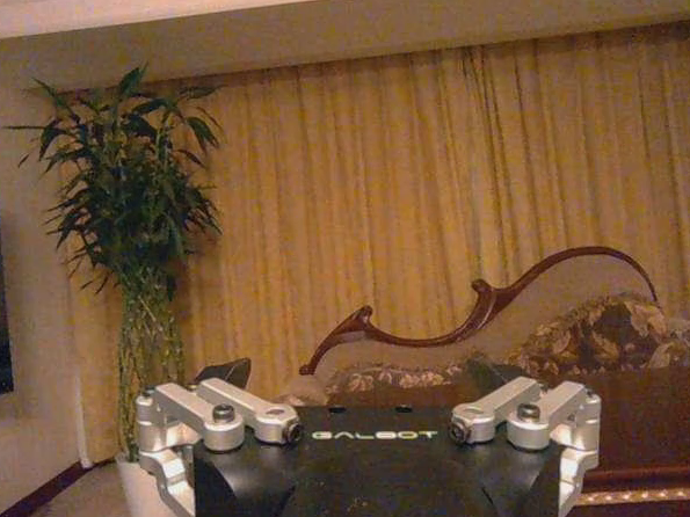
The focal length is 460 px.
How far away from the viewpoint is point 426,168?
273.8 centimetres

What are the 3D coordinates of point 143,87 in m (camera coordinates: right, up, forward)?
(-1.219, 1.034, 2.726)

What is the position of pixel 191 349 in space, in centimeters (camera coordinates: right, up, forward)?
(-92.4, -54.9, 273.0)

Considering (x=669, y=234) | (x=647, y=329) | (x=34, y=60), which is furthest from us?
(x=669, y=234)

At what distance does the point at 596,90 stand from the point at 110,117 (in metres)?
2.687

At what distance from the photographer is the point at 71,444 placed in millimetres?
2656

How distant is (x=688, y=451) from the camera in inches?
24.23

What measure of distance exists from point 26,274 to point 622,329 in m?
2.933

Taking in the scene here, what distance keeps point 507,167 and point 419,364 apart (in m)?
1.375

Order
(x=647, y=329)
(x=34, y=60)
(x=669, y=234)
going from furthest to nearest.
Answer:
(x=669, y=234) > (x=34, y=60) > (x=647, y=329)

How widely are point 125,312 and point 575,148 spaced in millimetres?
2630

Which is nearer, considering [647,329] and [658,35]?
[647,329]

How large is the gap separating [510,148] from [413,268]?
0.919 m

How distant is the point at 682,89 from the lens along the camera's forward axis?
2728 millimetres

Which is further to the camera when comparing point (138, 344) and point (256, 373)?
point (256, 373)

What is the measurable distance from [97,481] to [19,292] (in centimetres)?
116.3

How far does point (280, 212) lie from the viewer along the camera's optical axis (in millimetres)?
2762

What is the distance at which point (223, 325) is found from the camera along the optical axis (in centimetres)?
275.6

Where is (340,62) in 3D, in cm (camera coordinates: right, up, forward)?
(-2.9, 119.8, 277.9)

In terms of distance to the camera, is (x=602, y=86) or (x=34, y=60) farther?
(x=602, y=86)

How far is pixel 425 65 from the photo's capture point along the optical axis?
108.66 inches

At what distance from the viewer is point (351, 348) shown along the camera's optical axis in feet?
7.115

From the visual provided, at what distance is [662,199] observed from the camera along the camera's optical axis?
2.705 m
